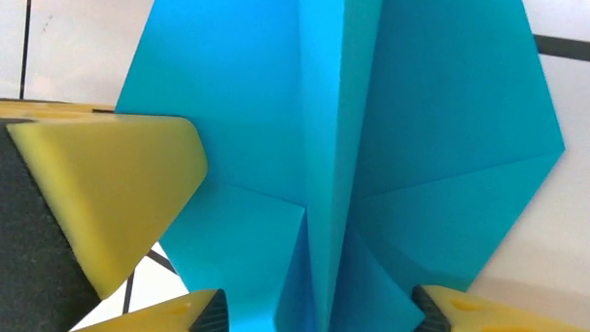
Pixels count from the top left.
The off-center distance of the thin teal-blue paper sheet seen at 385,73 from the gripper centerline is 0.6 in right.
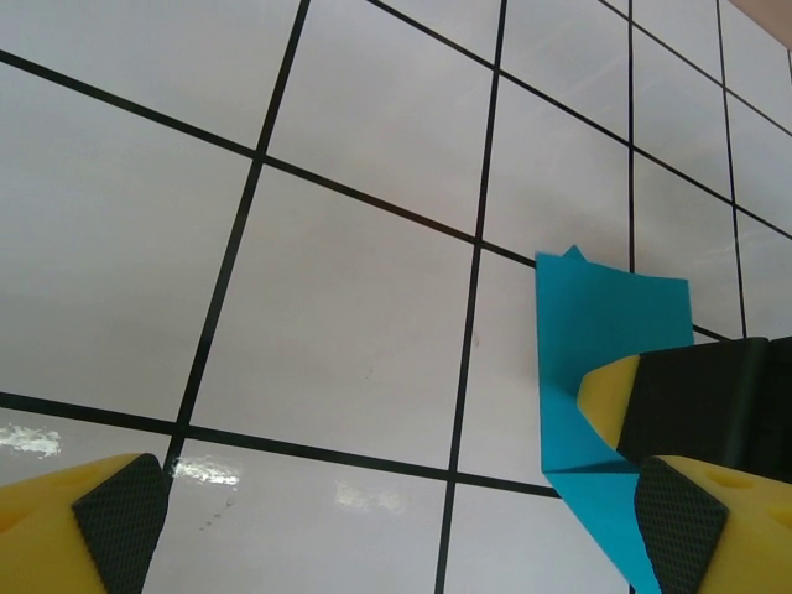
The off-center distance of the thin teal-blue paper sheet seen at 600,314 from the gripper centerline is 4.0 in right.
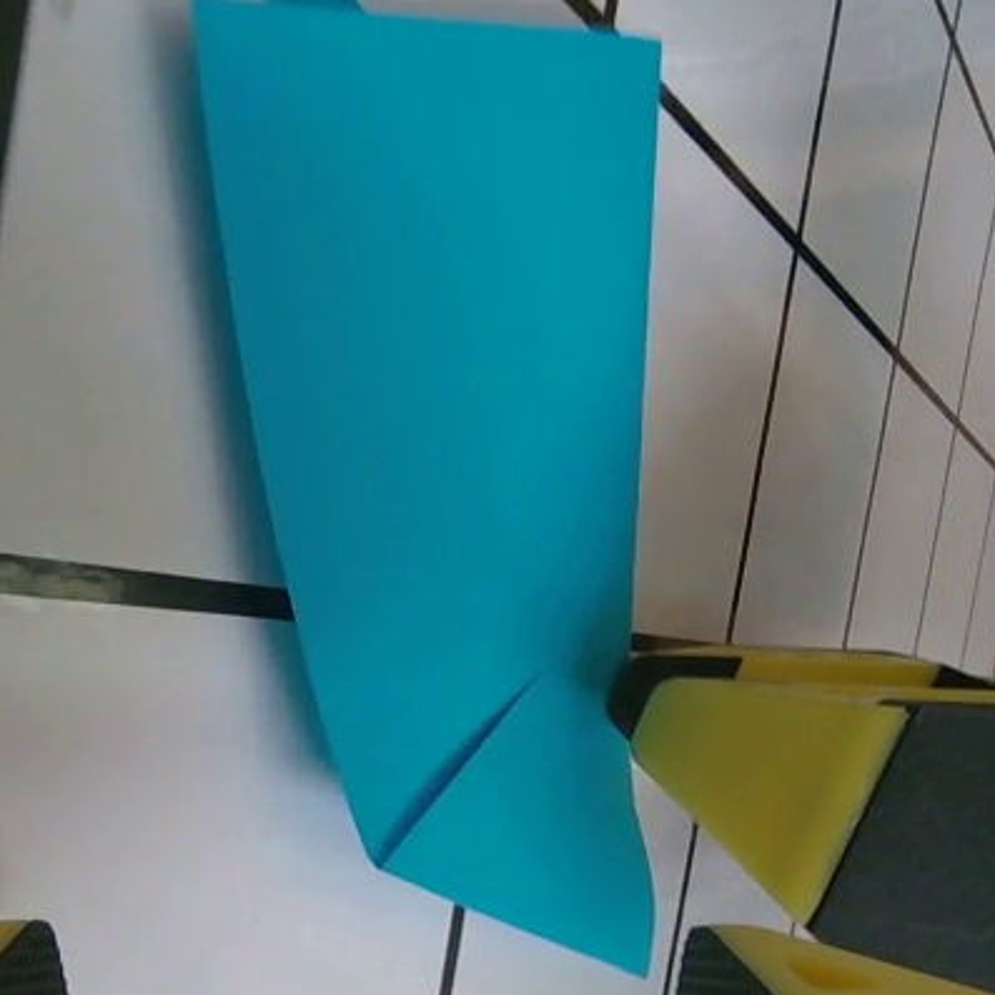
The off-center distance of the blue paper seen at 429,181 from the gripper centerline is 0.3 in right.
